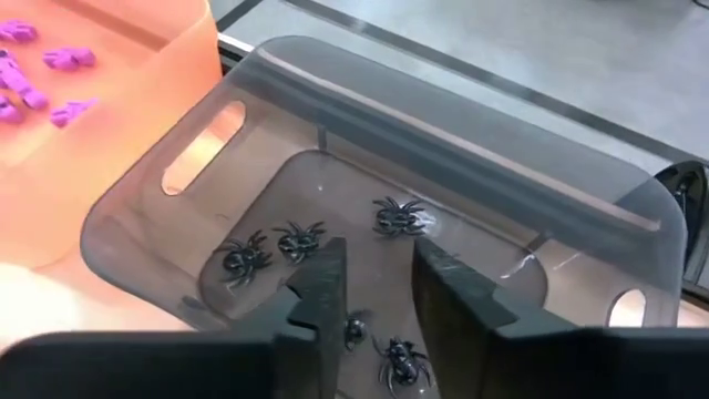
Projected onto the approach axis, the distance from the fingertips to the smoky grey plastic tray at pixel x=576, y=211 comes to 87 mm.
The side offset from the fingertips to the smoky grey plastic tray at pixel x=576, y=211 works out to 113 mm to the right.
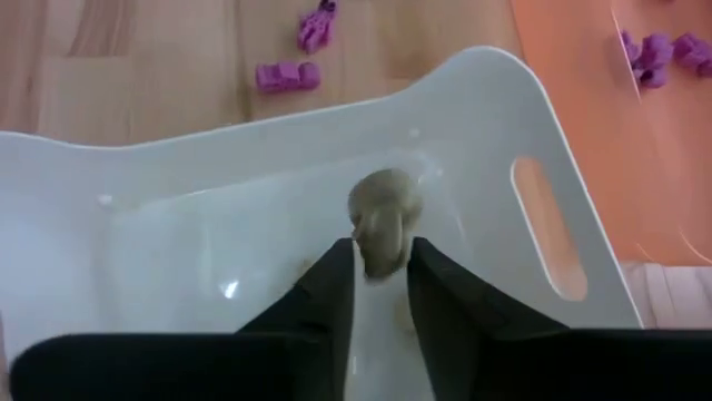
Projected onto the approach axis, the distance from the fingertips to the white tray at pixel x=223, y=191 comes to 71 mm.
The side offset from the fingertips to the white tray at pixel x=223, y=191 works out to 75 mm to the left.
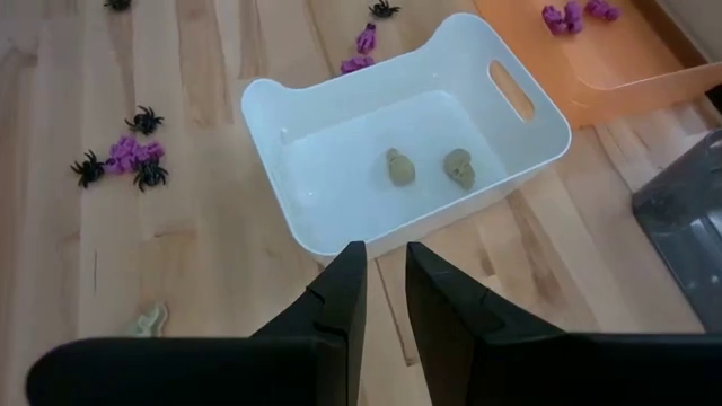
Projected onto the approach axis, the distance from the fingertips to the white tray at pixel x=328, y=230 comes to 167 mm.
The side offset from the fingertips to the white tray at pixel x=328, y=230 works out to 35 mm to the left.
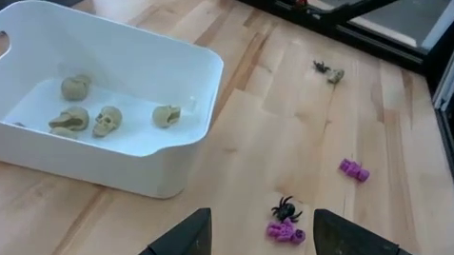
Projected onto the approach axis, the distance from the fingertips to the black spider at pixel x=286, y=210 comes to 169 mm.
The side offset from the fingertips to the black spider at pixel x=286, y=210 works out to 37 mm to the right.
